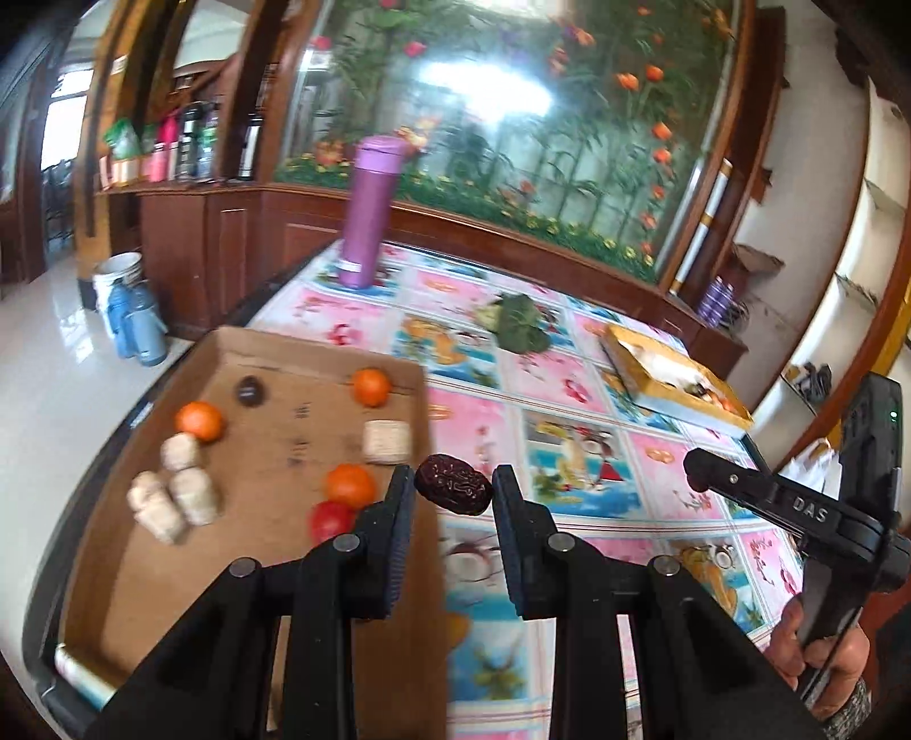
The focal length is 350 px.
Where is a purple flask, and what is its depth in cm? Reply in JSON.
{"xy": [381, 155], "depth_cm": 36.9}
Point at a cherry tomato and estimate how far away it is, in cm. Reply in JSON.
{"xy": [330, 517], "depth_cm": 18.0}
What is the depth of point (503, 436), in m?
0.32
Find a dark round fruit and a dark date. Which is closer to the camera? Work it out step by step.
Dark round fruit: at (251, 391), depth ≈ 24.7 cm
Dark date: at (447, 481), depth ≈ 11.5 cm
Comparison: 11.5 < 24.7
Closer: dark date
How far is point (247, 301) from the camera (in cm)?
37.6
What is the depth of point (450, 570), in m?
0.20
